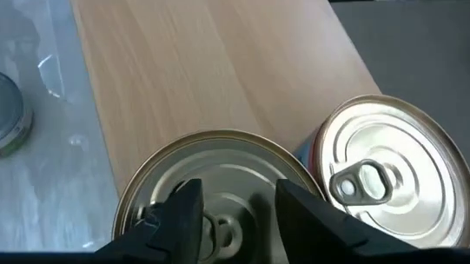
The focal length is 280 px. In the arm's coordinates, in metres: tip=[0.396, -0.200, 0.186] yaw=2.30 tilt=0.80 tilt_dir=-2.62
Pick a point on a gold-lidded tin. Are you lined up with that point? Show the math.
Gold-lidded tin: at (238, 161)
Where the gripper would land if lowered straight down: (239, 202)
Offset right in the picture ≈ -0.001 m
Offset up in the picture ≈ 0.017 m
Picture right, in the arm's axes = (cos(yaw), sin(yaw)) = (cos(2.30), sin(2.30)) = (-0.666, 0.746)
Picture up, in the arm's axes = (-sin(yaw), cos(yaw)) = (-0.746, -0.666)
Move = offset right × picture right + offset up × picture up = -0.001 × (-0.666, 0.746) + 0.017 × (-0.746, -0.666) = (-0.012, -0.012) m
Goal = tip + move = (0.396, -0.200) + (-0.012, -0.012) = (0.384, -0.212) m
Distance to move = √((-0.012)² + (-0.012)²) = 0.017 m
Lined up (within 0.02 m)? 0.017 < 0.02, so yes
